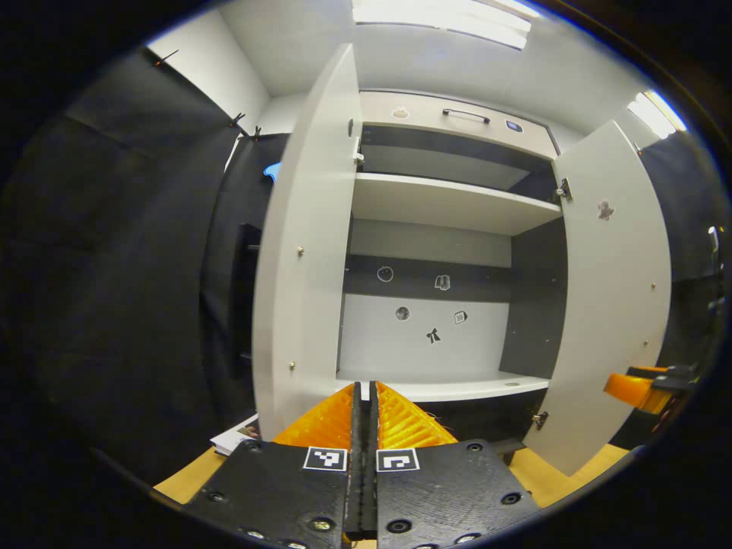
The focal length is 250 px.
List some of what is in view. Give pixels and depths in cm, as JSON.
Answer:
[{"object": "double-door shoe cabinet", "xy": [457, 122], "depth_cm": 27.6}]

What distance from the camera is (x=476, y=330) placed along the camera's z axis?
402 millimetres

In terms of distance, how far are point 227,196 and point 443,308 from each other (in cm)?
73.5

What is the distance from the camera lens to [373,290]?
414mm

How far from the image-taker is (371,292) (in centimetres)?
41.4

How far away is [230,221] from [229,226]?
0.055 feet

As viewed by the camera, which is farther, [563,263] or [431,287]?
[431,287]

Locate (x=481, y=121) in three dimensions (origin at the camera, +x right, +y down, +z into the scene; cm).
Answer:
(17.5, -27.0, 27.5)

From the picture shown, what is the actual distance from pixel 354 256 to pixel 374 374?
236 millimetres

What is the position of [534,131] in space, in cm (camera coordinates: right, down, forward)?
(28.2, -28.1, 27.0)

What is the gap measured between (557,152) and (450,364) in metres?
0.47

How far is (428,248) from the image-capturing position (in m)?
0.42

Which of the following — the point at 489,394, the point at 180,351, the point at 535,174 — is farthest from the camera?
the point at 180,351

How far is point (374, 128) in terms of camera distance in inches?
11.29

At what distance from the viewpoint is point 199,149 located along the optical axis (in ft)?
1.67

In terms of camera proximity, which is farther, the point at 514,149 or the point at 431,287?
the point at 431,287

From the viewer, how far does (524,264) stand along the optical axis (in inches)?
14.38

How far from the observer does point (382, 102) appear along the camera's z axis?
279 millimetres
